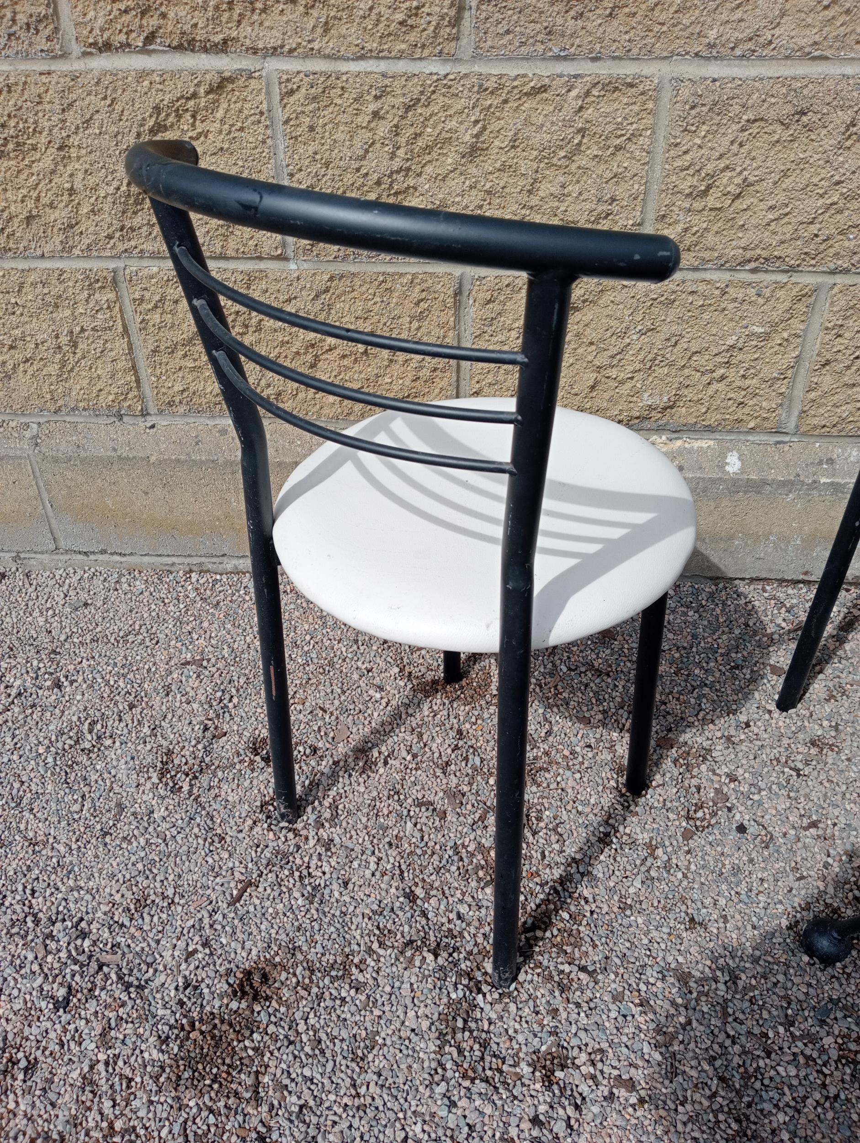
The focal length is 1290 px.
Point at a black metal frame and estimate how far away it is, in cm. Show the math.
Pixel: (525, 421)
Endpoints: (314, 192), (514, 975)
Size in pixels = sqrt((514 - 314)**2 + (975 - 192)**2) = 808 px
Real size ~ 65.5 cm
Depth = focal length * real size / size in pixels = 1290 * 65.5 / 808 = 104.6 cm
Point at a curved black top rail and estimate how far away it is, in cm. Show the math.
Pixel: (395, 222)
Endpoints: (126, 172), (674, 268)
Size in pixels = sqrt((674 - 126)**2 + (268 - 172)**2) = 556 px
Real size ~ 40.3 cm
Depth = focal length * real size / size in pixels = 1290 * 40.3 / 556 = 93.5 cm
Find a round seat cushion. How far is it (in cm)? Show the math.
Pixel: (456, 531)
Endpoints: (274, 535), (692, 525)
Size in pixels = sqrt((692 - 274)**2 + (535 - 525)**2) = 418 px
Real size ~ 42.7 cm
Depth = focal length * real size / size in pixels = 1290 * 42.7 / 418 = 131.8 cm
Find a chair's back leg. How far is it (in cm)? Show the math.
Pixel: (521, 600)
Endpoints: (498, 983), (549, 275)
Size in pixels = sqrt((549 - 498)**2 + (983 - 275)**2) = 710 px
Real size ~ 61.3 cm
Depth = focal length * real size / size in pixels = 1290 * 61.3 / 710 = 111.4 cm
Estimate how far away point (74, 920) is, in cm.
155.4
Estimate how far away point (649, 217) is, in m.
1.76
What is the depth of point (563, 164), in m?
1.72
